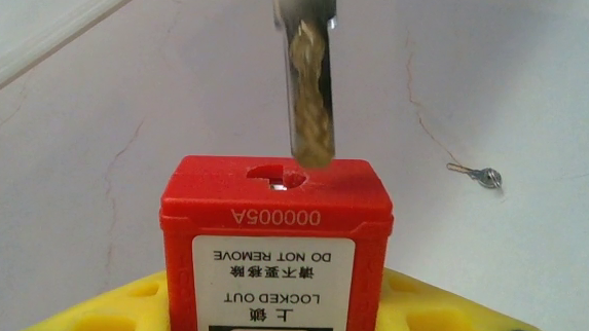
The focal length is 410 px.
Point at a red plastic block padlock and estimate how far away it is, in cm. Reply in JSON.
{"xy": [277, 245], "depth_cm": 6.7}
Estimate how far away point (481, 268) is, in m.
0.234
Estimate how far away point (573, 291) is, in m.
0.217
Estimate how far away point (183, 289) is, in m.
0.070
